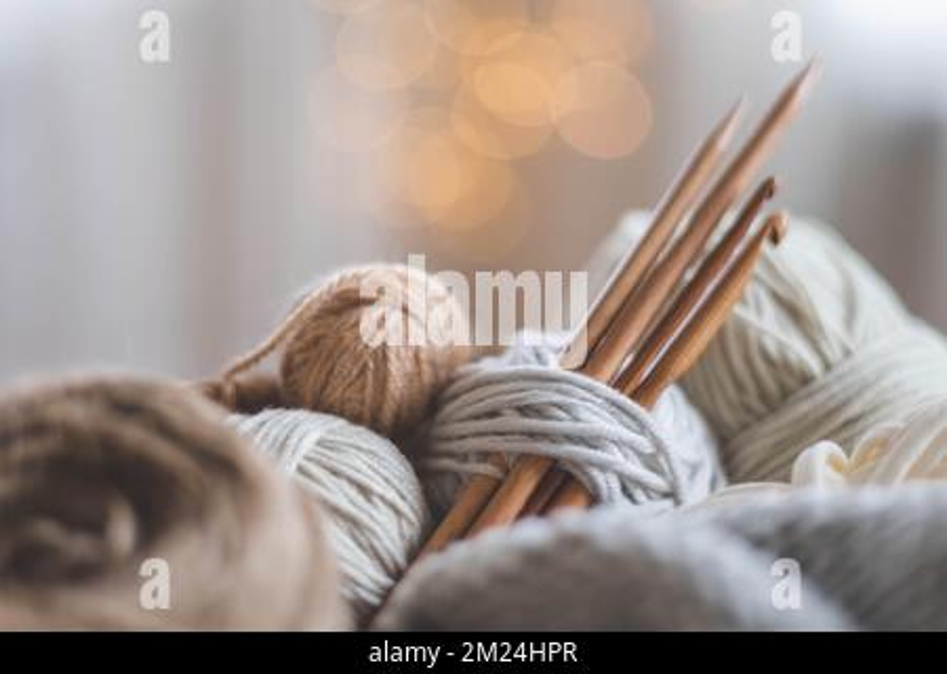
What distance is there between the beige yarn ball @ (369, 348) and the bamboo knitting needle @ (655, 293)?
9.2 cm

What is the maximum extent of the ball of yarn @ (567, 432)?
8.6 cm

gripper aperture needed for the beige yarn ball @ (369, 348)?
5.4 cm

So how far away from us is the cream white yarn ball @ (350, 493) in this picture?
48.5 cm

